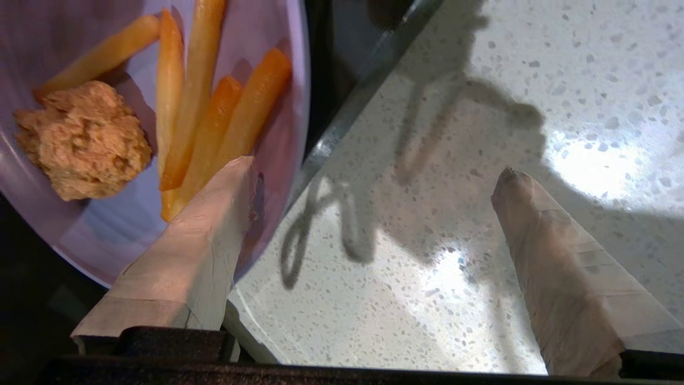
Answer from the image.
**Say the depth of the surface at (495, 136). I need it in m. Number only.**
0.149

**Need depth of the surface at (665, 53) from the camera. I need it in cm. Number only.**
12.0

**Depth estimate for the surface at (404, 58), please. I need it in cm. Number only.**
15.3

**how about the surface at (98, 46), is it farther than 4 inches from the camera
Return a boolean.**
True

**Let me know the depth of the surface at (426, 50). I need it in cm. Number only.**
14.9

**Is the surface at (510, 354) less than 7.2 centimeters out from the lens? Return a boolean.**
False

